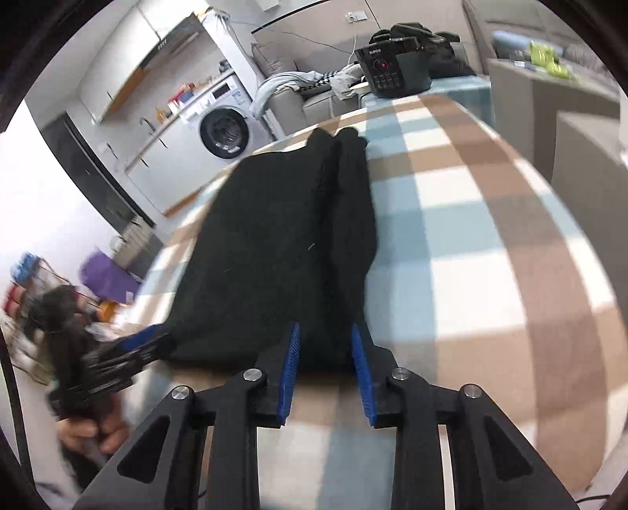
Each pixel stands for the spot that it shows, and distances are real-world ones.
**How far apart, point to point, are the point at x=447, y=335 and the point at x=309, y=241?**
Looks like 5 inches.

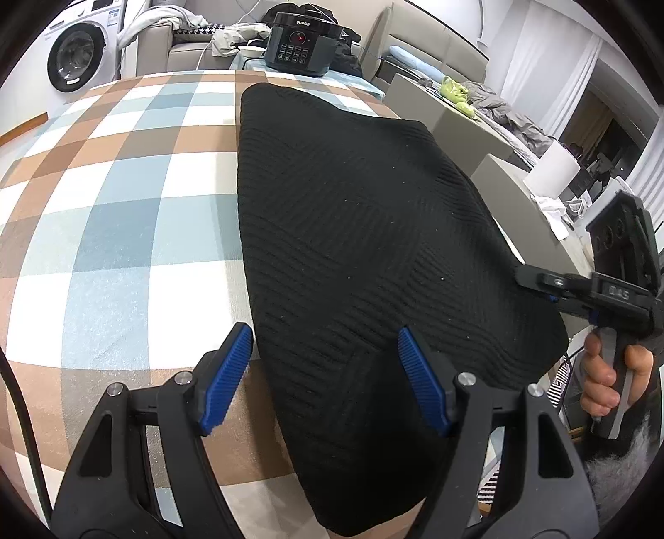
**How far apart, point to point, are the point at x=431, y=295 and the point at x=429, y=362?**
Looks like 3 inches.

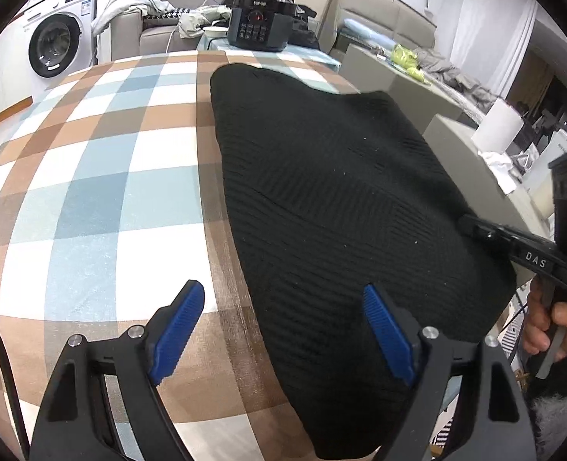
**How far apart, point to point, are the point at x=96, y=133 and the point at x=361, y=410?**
Looks like 15 inches.

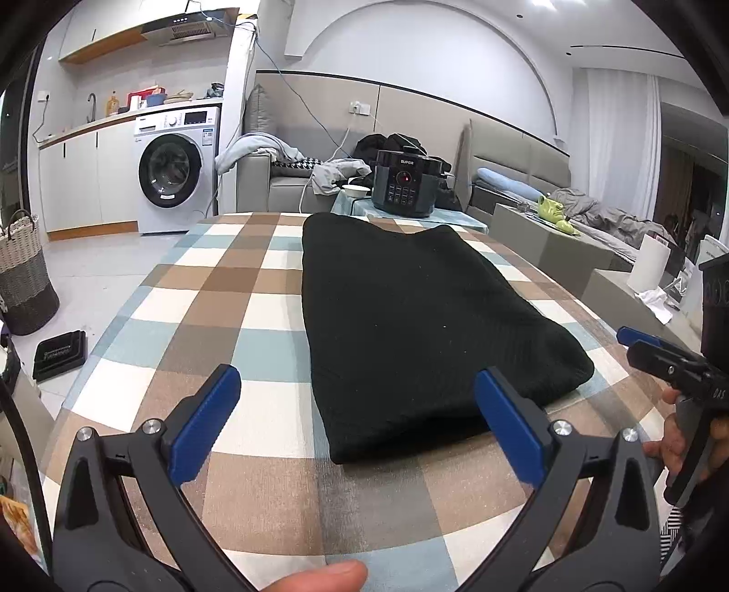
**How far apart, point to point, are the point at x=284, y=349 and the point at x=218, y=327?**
Looks like 3 inches.

